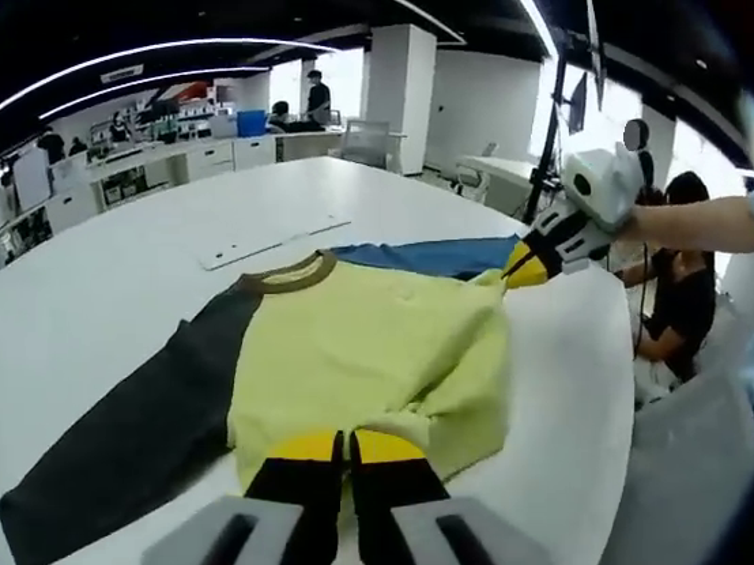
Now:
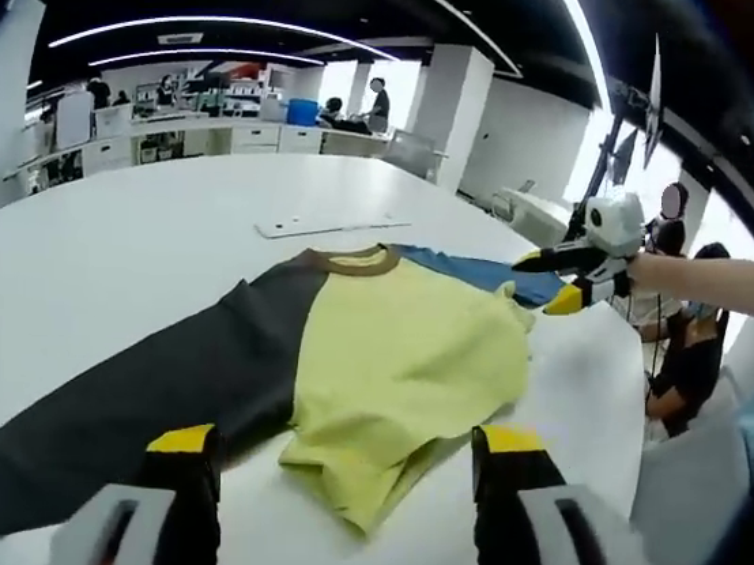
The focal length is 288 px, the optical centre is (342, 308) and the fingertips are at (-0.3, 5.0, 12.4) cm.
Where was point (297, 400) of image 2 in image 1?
[231, 425]
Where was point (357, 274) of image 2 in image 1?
[291, 289]
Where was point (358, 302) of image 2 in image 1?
[293, 317]
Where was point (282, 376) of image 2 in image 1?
[219, 404]
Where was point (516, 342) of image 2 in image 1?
[471, 325]
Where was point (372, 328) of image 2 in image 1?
[304, 343]
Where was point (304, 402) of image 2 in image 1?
[237, 425]
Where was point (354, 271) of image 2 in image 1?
[288, 287]
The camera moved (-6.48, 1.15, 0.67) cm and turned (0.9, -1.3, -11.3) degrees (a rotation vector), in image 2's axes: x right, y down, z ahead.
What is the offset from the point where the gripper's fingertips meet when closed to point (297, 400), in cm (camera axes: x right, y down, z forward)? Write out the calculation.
In image 1: (231, 425)
Lens distortion: too large to triangulate
Depth ≈ 18.4 cm
Right of the camera ≈ -3.0 cm
Down from the camera ≈ 6.2 cm
Offset = (right, down, depth) − fingertips = (-3.0, 6.2, 18.4) − (-0.3, 5.0, 12.4) = (-2.7, 1.2, 6.0) cm
Would closing now pinch that exact spot? no
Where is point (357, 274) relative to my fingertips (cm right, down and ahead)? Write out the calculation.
In image 1: (291, 289)
Lens distortion: small
With the camera's turn undone = (291, 289) rotated by (-0.9, 1.3, 11.3) degrees = (302, 285)
Parallax in x = 302 − 357 = -55 px
Pixels from centre = 302 − 342 = -40 px
Depth = (focal length × move right − pixels from centre × move ahead) / parallax = (288 × (-6.48) − (-40) × 0.67) / (-55) = (-1866.24 − (-26.8)) / (-55) = -1839.44 / (-55) = 33.4 cm
Right of the camera = (x − centre x) × depth / focal length = (357 − 342) × 33.4 / 288 = 1.7 cm
Down from the camera = (y − centre y) × depth / focal length = (274 − 308) × 33.4 / 288 = -3.9 cm
Offset = (right, down, depth) − fingertips = (1.7, -3.9, 33.4) − (-0.3, 5.0, 12.4) = (2.0, -8.9, 21.0) cm
Would closing now pinch that exact spot? no
